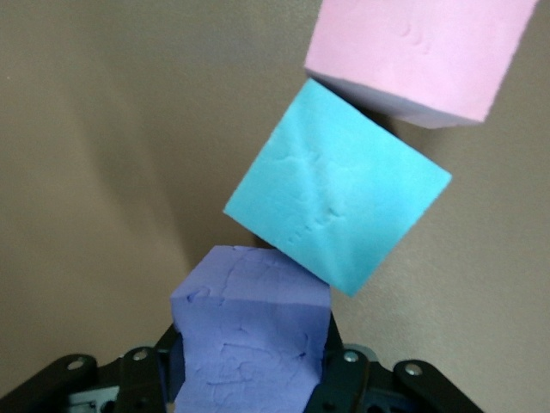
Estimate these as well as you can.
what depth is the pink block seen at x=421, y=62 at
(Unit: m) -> around 0.107 metres
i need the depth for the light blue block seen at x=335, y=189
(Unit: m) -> around 0.121 metres
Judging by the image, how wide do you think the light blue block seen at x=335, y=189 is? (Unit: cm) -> around 6.0 centimetres
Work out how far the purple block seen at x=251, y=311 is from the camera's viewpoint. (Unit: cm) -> around 12.2 centimetres
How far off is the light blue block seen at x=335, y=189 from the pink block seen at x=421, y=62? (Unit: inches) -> around 2.0 inches
